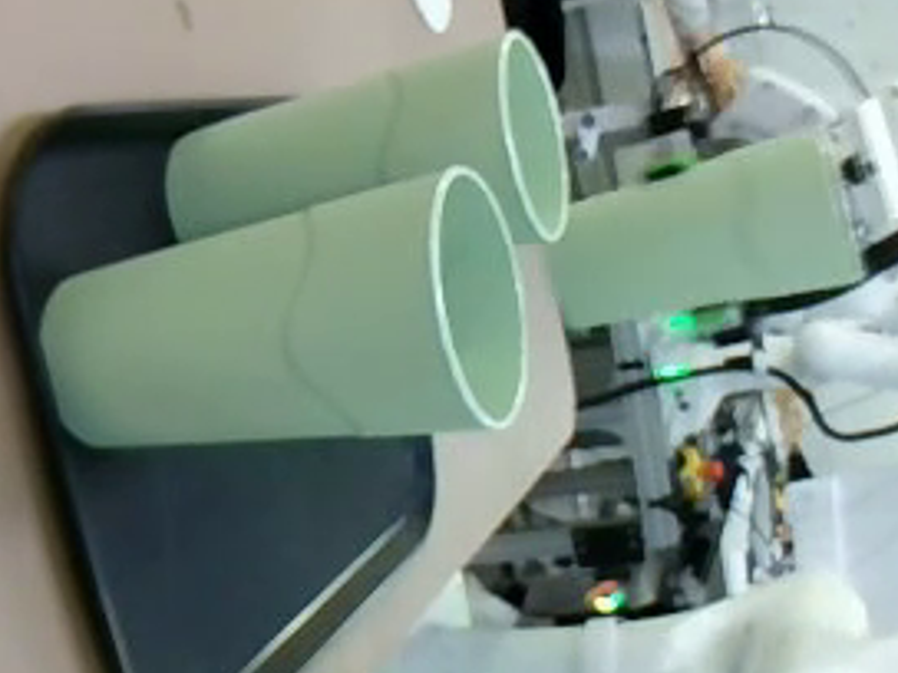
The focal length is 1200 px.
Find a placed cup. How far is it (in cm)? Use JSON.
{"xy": [477, 107], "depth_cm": 43.6}
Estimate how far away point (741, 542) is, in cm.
245.3
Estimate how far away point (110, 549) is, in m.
0.439
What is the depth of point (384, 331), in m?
0.354
